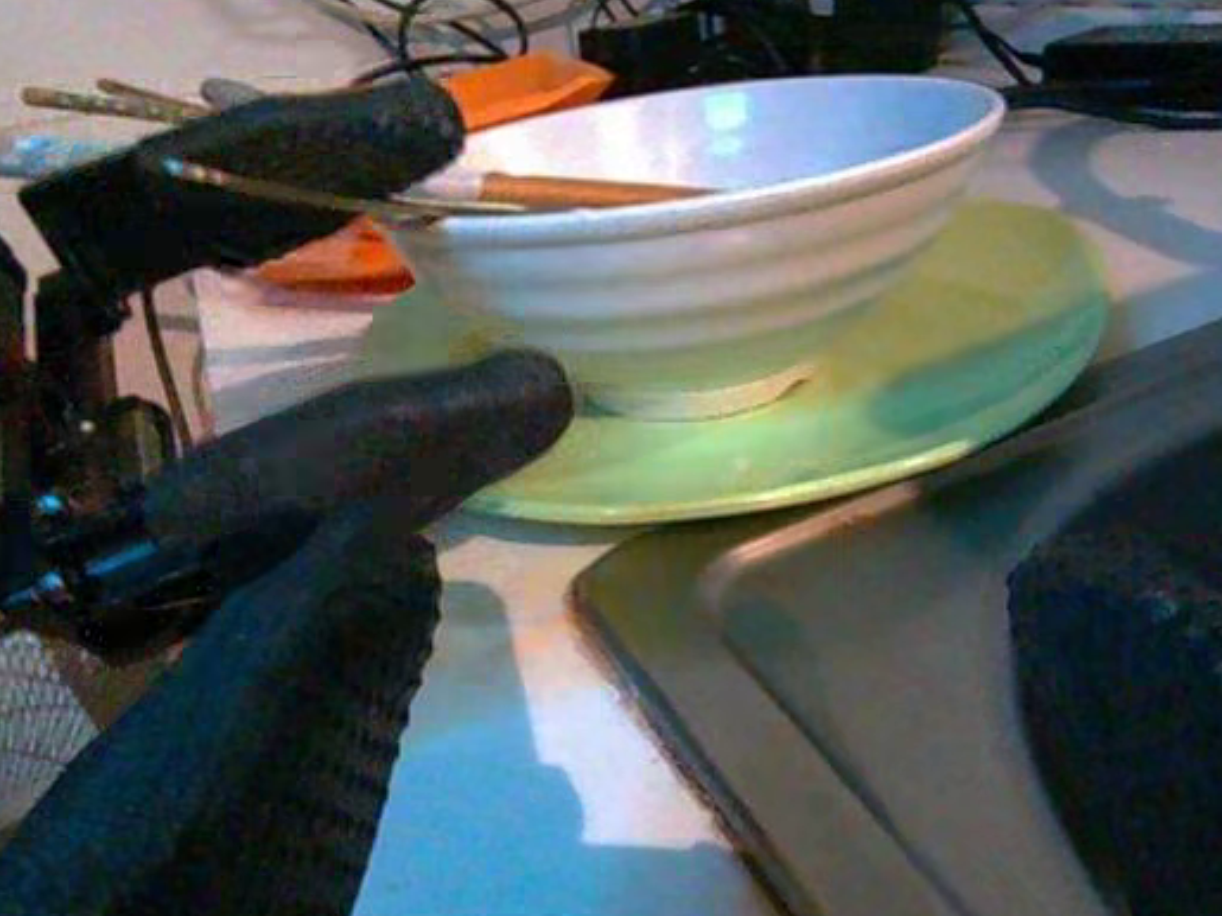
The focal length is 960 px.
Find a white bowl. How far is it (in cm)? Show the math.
Position in the image: (694, 307)
Edges: (433, 289), (943, 219)
Apparent size = √((943 - 433)² + (289 - 219)²) = 515 px
Actual size ≈ 10.8 cm
Depth = focal length × actual size / apparent size = 960 × 10.8 / 515 = 20.1 cm
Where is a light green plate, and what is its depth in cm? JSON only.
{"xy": [978, 340], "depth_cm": 25.1}
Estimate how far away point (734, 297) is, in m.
0.188
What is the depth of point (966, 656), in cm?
17.5
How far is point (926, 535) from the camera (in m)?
0.204
